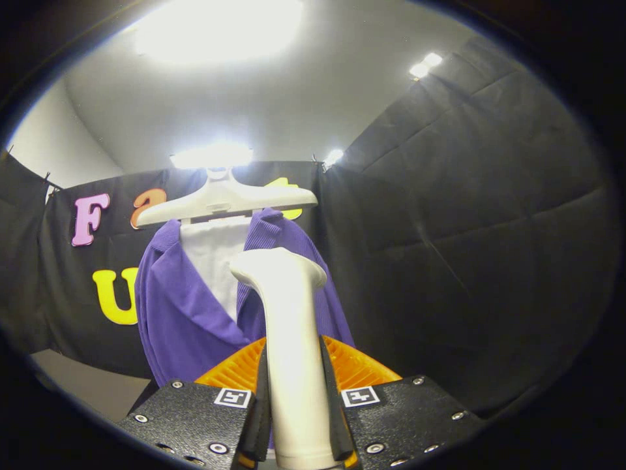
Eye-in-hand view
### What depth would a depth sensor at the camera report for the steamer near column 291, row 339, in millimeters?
104

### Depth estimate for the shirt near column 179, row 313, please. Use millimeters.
278

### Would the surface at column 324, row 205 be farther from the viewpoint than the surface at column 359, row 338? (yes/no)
Yes

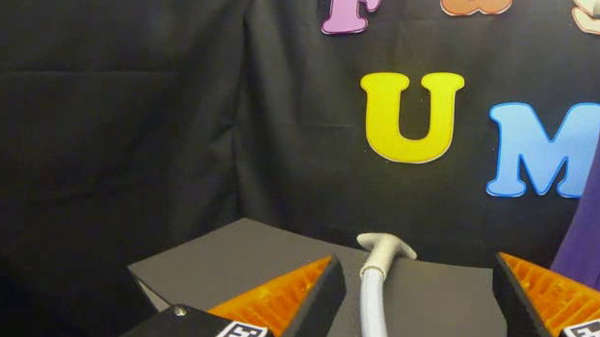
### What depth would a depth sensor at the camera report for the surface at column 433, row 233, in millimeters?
906

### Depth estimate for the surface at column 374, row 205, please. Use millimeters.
988

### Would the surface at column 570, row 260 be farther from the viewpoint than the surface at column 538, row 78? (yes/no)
No

